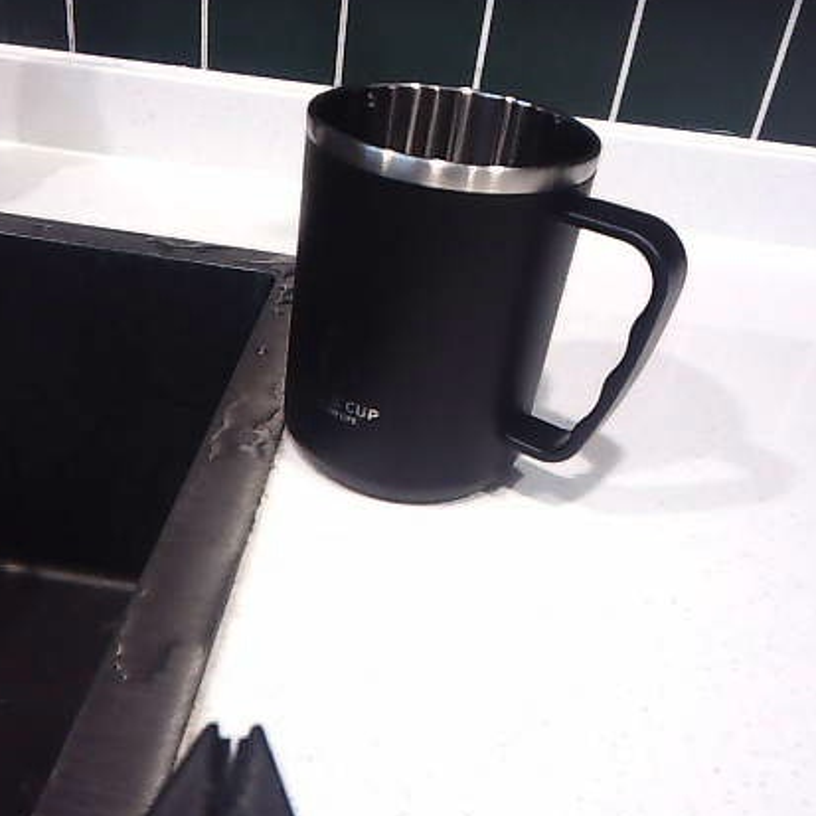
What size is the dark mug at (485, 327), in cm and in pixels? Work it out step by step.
True size ≈ 12.6 cm
Edge pixels: (472, 490), (504, 96)
Apparent size = √((504 − 472)² + (490 − 96)²) = 395 px
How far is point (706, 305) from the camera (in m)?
0.44
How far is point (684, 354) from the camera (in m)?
0.39
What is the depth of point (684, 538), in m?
0.28
